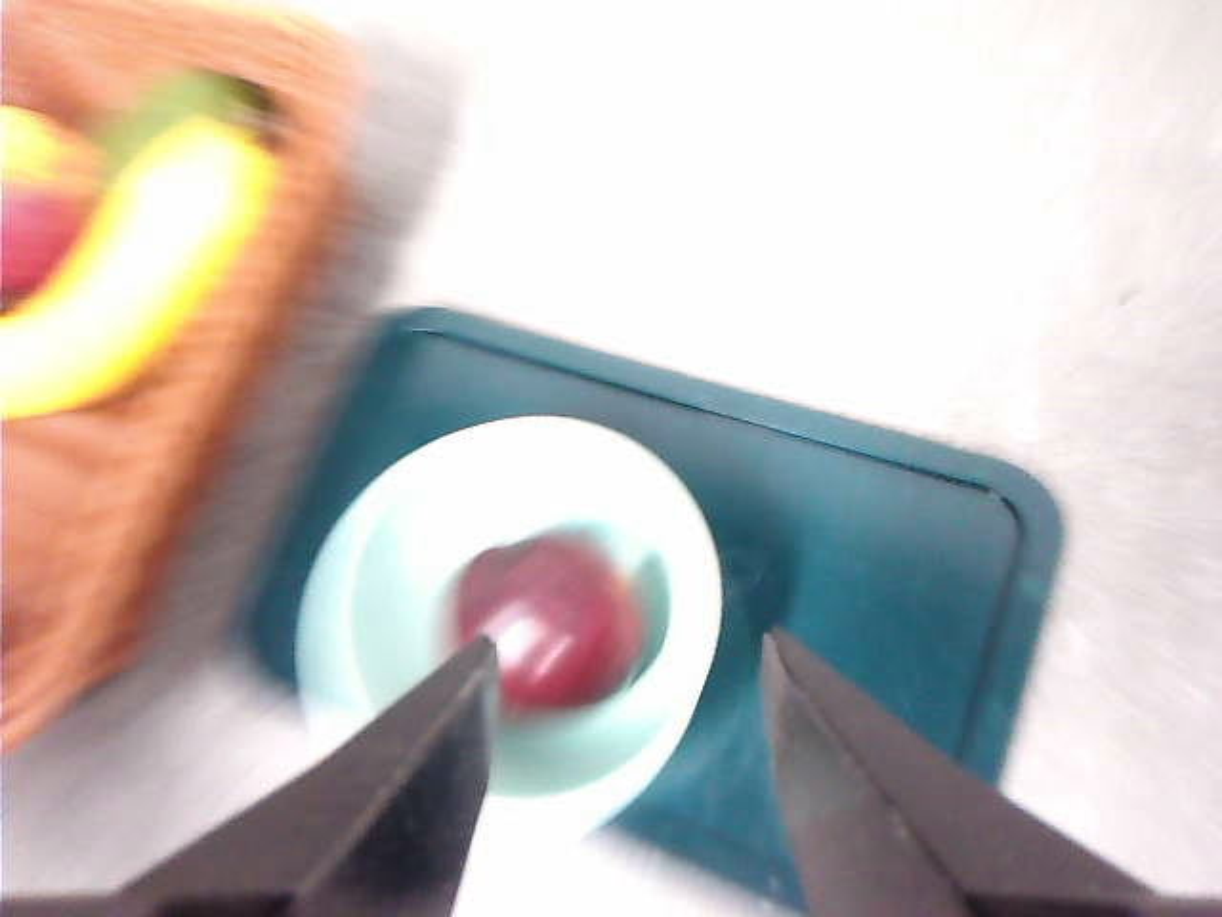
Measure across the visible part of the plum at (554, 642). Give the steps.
Real size ≈ 5.0 cm
Opposite edges: (527, 539), (571, 707)
Size in pixels = √((571 - 527)² + (707 - 539)²) = 174 px
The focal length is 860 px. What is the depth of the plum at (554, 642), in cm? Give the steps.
Depth = focal length × real size / size in pixels = 860 × 5.0 / 174 = 24.7 cm
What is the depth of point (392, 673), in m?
0.27
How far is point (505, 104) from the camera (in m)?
0.38
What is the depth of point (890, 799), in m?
0.08
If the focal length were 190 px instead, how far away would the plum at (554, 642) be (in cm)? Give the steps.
Depth = focal length × real size / size in pixels = 190 × 5.0 / 174 = 5.5 cm
